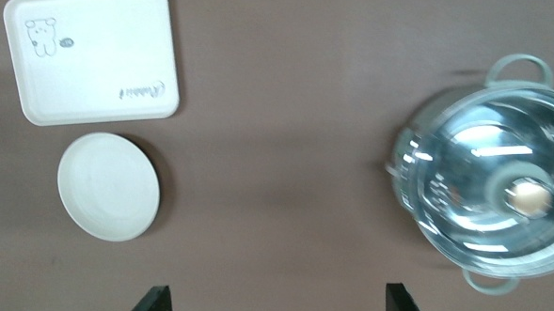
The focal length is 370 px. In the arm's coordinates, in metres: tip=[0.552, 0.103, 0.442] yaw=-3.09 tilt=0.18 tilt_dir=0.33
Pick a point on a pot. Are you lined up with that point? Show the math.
Pot: pixel (502, 185)
Where the gripper would land: (340, 150)
Offset right in the image ≈ 0.191 m
Offset up in the image ≈ -0.013 m
Image right, in the arm's axes = (cos(yaw), sin(yaw)) = (cos(-3.09), sin(-3.09)) = (-0.999, -0.052)
Image up, in the arm's axes = (-sin(yaw), cos(yaw)) = (0.052, -0.999)
Move = offset right · image right + offset up · image up = 0.191 · (-0.999, -0.052) + (-0.013) · (0.052, -0.999) = (-0.191, 0.003) m
Target = tip + move = (0.552, 0.103) + (-0.191, 0.003) = (0.361, 0.106) m
Distance to move = √((-0.191)² + 0.003²) = 0.191 m
Lined up (within 0.02 m)? 0.191 ≥ 0.02, so no
